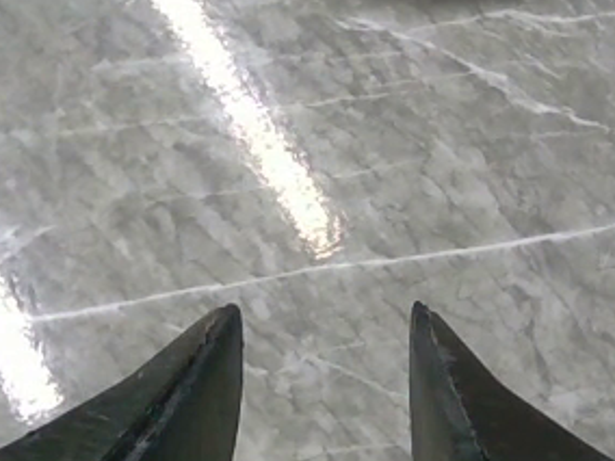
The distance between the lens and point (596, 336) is 35.3 cm.
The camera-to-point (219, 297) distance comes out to 35.8 cm.
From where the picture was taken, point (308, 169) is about 37.0 cm away.
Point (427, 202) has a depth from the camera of 36.7 cm.
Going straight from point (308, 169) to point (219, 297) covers 6.7 cm.
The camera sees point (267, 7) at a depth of 38.8 cm.
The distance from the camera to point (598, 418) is 34.5 cm.
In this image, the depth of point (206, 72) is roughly 38.1 cm.
